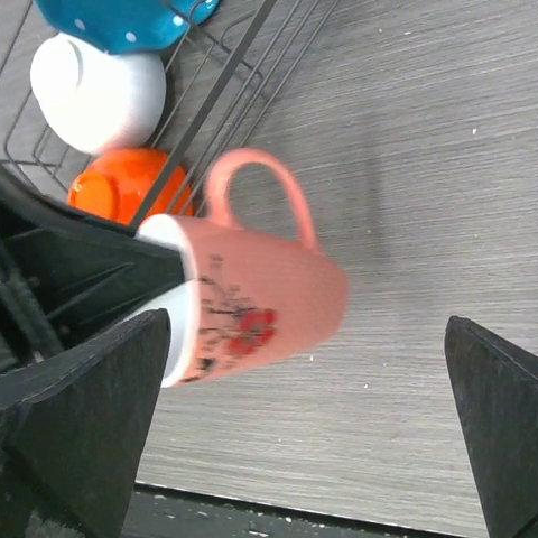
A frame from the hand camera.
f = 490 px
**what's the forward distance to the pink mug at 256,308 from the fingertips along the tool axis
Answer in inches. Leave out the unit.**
1.8

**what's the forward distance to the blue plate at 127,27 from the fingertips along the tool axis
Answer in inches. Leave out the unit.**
12.2

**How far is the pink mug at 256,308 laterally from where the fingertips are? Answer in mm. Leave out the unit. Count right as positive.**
-23

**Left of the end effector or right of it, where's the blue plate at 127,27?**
left

